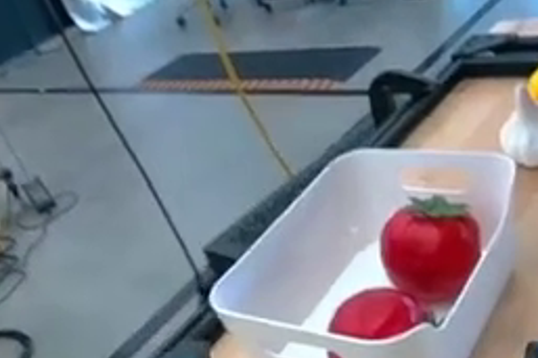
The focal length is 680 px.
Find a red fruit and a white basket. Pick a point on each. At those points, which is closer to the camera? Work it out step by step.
Red fruit: pixel (430, 235), depth ≈ 40.9 cm
White basket: pixel (308, 266), depth ≈ 49.3 cm
Comparison: 40.9 < 49.3
Answer: red fruit
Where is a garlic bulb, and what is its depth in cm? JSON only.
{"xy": [536, 132], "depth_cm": 57.7}
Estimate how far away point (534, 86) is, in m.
0.648
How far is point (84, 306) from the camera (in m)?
2.331
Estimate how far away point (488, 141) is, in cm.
65.6
